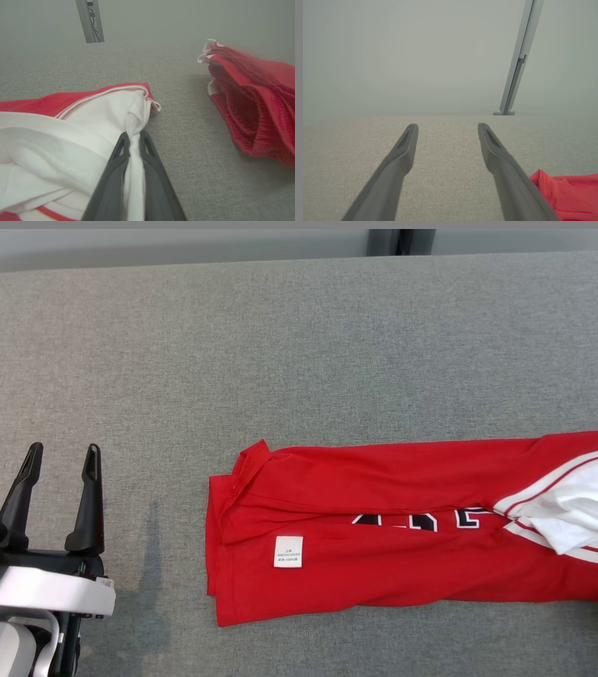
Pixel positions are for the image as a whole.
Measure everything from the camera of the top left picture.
From the lens, the surface at (27, 30) is about 52.7 cm away.
Measured point to point, the surface at (54, 70) and the surface at (186, 181) are 22.9 cm apart.
From the surface at (181, 112) to the surface at (188, 172) it is 6.6 cm.
Between the surface at (186, 181) and the surface at (181, 112), the one more in the foreground is the surface at (186, 181).
The surface at (54, 70) has a depth from the camera of 21.8 cm.
In the comparison between the surface at (188, 172) and the surface at (221, 25), the closer to the camera is the surface at (188, 172).
